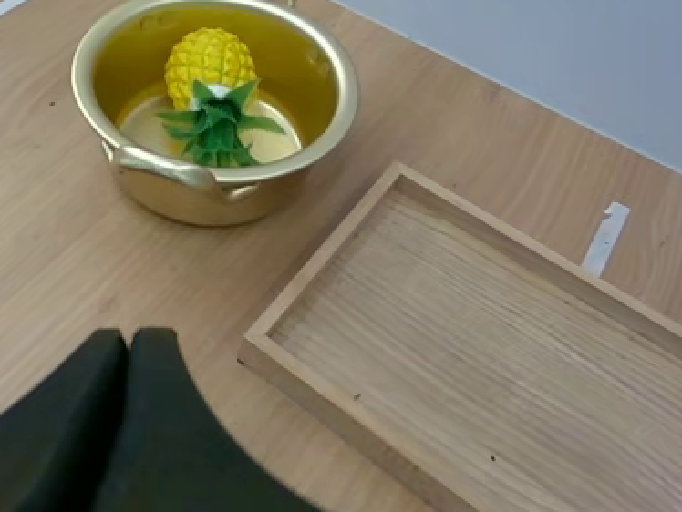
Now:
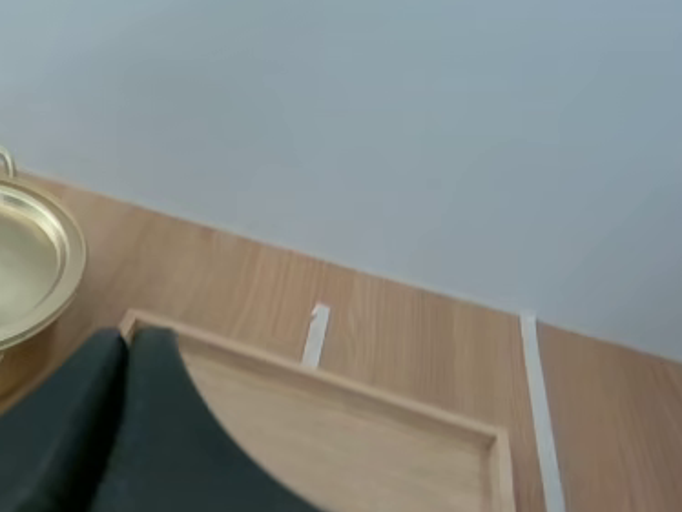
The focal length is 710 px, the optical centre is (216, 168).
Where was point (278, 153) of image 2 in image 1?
[606, 11]
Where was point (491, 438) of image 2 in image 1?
out of view
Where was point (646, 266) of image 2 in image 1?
out of view
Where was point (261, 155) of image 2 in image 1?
[583, 10]
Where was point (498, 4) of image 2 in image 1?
out of view
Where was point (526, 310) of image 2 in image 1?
out of view
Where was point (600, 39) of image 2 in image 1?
out of view
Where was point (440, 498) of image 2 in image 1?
out of view
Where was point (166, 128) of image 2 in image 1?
out of view
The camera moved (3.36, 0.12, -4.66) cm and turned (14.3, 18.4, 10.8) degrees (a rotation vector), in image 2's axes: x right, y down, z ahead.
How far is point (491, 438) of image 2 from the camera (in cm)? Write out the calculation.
In image 1: out of view, so can't triangulate
Estimated depth ≈ 42.3 cm
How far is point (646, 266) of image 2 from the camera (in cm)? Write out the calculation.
In image 1: out of view, so can't triangulate
Estimated depth ≈ 52.9 cm
